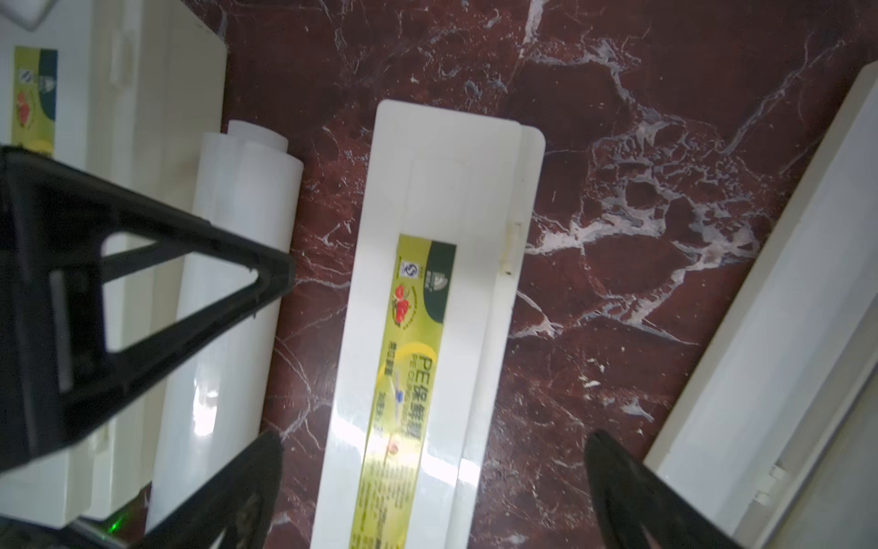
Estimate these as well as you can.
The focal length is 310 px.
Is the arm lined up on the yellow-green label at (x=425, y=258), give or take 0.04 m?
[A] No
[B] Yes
[B] Yes
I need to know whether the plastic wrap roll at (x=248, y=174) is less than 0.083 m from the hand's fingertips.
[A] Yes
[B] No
[B] No
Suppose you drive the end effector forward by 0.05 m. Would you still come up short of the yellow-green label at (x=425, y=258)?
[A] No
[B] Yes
[B] Yes
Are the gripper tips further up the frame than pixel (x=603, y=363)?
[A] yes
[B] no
[B] no
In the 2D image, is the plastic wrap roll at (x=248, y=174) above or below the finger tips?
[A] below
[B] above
[B] above
